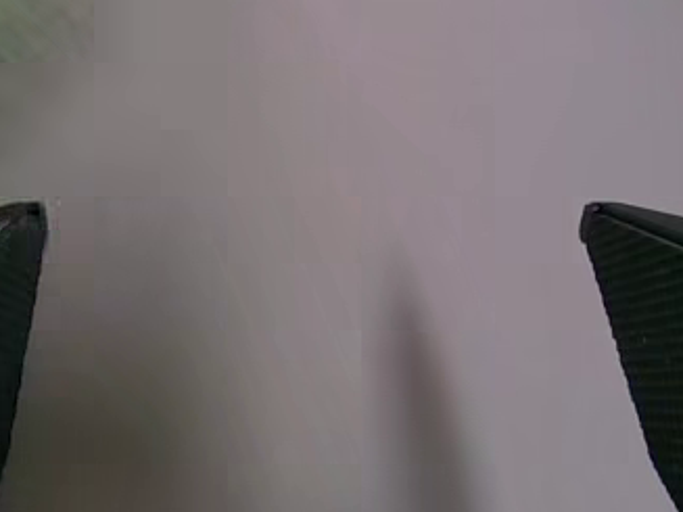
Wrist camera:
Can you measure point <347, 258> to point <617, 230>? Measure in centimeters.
About 7.2cm, straight-line.
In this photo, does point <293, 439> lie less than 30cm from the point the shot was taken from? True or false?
True.
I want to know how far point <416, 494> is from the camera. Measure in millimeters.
The depth is 155mm.
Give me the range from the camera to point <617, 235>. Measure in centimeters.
I'd estimate 10.2cm.
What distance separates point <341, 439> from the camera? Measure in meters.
Depth: 0.147m.
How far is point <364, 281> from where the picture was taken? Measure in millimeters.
It's roughly 168mm from the lens.
